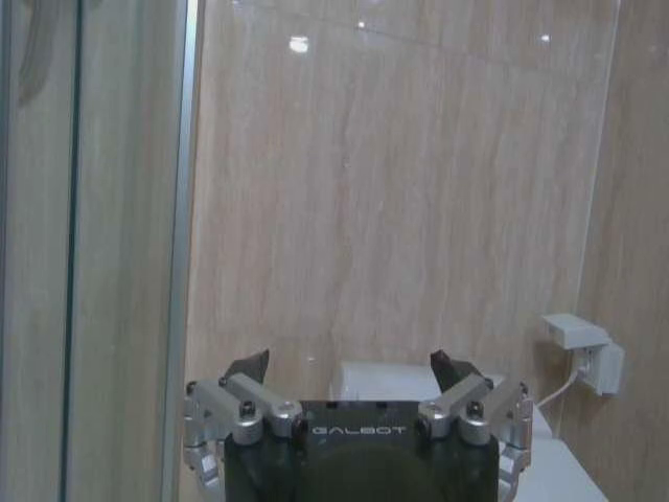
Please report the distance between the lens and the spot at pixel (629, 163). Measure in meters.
~0.856 metres
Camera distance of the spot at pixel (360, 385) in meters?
~0.731 metres
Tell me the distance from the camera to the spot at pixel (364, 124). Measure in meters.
~0.858 metres
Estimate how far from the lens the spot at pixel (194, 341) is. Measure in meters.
~0.852 metres
